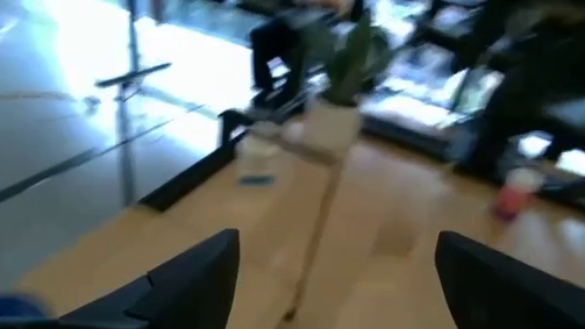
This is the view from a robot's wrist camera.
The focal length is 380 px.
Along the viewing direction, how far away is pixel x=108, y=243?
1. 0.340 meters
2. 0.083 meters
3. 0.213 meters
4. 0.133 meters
1.
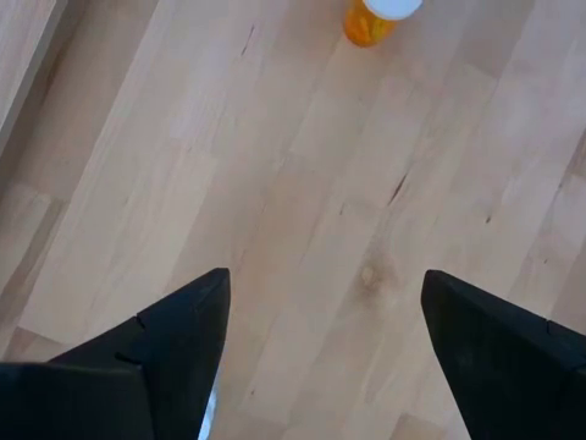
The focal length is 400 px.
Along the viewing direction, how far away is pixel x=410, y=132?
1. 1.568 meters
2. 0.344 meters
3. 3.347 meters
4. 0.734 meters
2.
